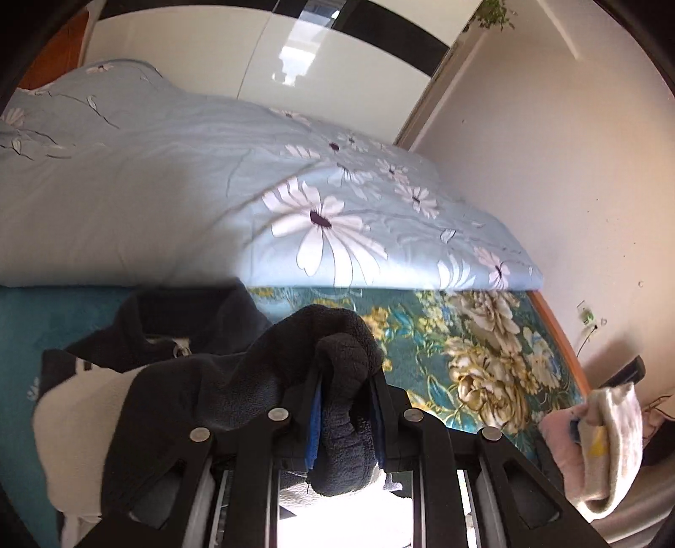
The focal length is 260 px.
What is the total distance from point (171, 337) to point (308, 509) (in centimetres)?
21.1

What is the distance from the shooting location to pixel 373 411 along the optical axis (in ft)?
0.272

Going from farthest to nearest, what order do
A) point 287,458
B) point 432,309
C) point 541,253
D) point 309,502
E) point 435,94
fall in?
1. point 435,94
2. point 541,253
3. point 432,309
4. point 309,502
5. point 287,458

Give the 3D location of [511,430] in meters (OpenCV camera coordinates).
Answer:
(0.284, 0.223, 0.321)

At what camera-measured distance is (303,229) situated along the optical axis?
337mm

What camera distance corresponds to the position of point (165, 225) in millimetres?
258

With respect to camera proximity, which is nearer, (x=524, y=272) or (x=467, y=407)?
(x=467, y=407)

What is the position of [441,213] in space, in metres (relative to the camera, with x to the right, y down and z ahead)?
(0.274, -0.225, 0.641)

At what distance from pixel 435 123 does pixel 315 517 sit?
343.7cm

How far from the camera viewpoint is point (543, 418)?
33.5 centimetres

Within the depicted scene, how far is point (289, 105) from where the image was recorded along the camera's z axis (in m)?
1.113

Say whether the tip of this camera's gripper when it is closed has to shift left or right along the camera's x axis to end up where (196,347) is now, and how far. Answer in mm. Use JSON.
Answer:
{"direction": "left", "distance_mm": 141}

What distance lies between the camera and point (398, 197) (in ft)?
1.932

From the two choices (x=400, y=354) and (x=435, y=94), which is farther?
(x=435, y=94)

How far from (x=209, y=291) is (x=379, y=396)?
0.814 feet

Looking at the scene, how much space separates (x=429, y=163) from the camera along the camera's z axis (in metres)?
1.202

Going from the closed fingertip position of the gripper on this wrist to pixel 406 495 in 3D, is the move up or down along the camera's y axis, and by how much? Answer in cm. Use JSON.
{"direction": "down", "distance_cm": 18.0}

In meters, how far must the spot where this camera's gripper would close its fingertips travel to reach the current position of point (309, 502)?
0.162

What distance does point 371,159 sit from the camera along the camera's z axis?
0.804 m

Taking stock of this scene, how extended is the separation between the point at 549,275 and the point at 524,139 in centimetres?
122.4

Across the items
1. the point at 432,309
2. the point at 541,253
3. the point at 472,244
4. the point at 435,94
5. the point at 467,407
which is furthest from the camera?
the point at 435,94

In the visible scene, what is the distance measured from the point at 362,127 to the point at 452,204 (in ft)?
3.206

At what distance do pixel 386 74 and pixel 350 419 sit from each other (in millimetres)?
1682

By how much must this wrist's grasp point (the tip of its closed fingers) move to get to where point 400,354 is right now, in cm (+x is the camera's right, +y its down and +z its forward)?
(8.2, 4.5, 21.2)

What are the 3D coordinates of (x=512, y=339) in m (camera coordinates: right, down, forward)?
(0.403, 0.101, 0.505)

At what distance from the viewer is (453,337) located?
1.356ft

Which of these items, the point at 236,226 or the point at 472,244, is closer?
the point at 236,226
